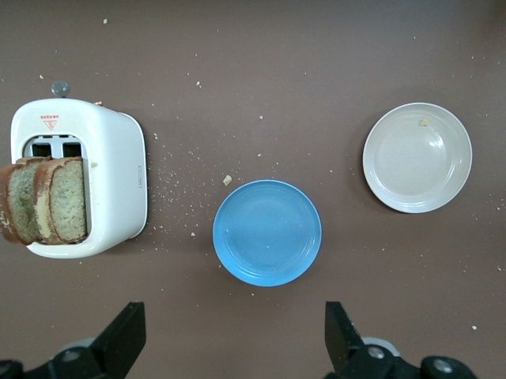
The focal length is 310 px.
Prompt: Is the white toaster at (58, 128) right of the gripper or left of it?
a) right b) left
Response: b

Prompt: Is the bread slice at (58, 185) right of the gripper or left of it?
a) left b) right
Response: a

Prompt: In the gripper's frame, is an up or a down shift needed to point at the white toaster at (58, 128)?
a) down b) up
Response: b

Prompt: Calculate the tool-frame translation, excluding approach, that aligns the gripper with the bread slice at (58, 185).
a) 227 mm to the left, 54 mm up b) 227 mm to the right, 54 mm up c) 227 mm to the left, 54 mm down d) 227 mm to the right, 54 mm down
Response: a

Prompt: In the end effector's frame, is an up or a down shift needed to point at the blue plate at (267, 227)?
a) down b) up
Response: a

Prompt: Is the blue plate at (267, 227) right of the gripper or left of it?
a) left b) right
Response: b

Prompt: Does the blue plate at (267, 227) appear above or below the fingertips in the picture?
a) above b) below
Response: a

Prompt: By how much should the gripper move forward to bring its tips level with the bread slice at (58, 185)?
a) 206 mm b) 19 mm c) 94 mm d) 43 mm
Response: a

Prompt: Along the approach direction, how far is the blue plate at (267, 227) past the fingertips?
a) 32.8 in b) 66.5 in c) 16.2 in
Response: c

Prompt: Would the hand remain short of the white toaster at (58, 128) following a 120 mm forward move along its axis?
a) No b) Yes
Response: b

